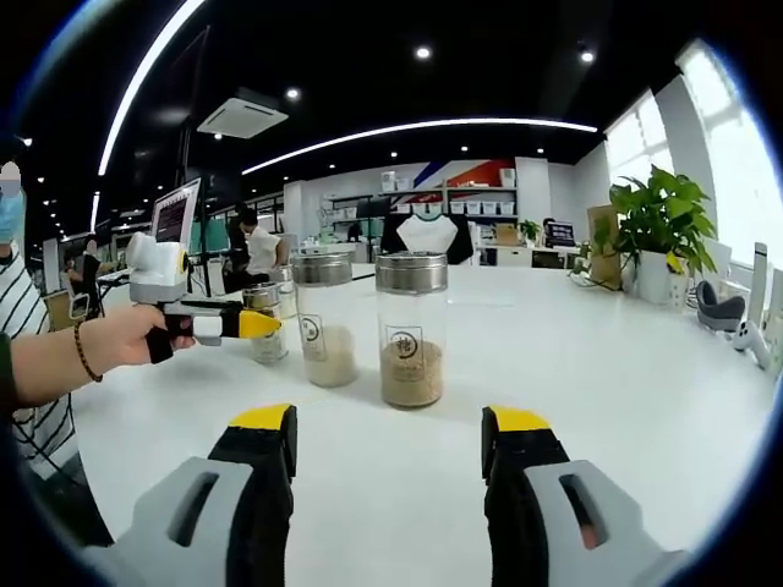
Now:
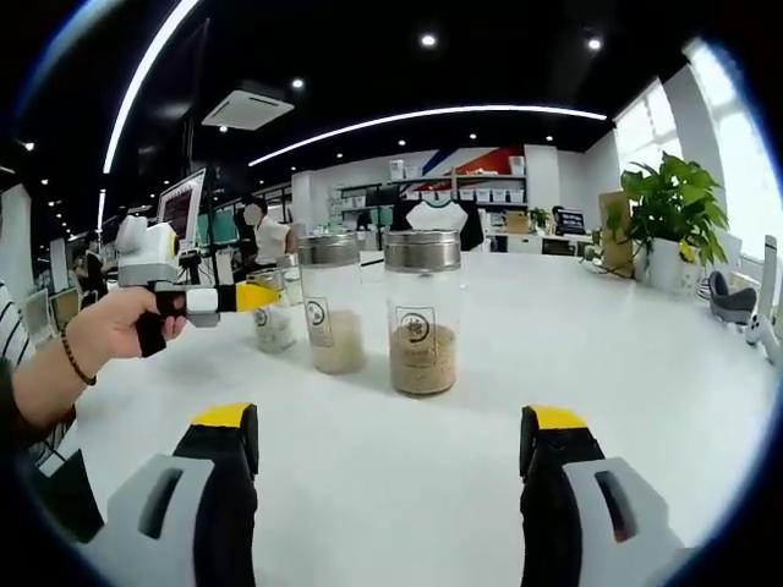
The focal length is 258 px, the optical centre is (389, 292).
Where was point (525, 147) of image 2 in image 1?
[516, 159]
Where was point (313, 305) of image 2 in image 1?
[308, 322]
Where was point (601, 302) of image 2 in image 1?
[587, 315]
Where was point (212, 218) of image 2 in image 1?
[204, 226]
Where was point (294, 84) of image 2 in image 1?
[289, 94]
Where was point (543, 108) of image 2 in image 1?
[535, 120]
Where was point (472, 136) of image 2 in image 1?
[464, 148]
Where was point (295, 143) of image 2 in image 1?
[288, 153]
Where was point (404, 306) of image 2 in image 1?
[394, 325]
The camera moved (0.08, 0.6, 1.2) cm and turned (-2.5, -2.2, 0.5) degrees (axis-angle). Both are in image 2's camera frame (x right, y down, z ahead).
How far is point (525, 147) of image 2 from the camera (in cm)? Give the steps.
In image 1: (516, 159)
Lens distortion: too large to triangulate
Depth ~ 398.3 cm
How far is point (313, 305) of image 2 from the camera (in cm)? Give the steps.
In image 1: (308, 322)
Lens distortion: small
Corrected for the turn = (308, 322) rotated by (2.5, 2.2, -0.5) degrees = (319, 311)
Disparity in x = 319 - 313 = 6 px, too small to triangulate
Depth ~ 20.5 cm
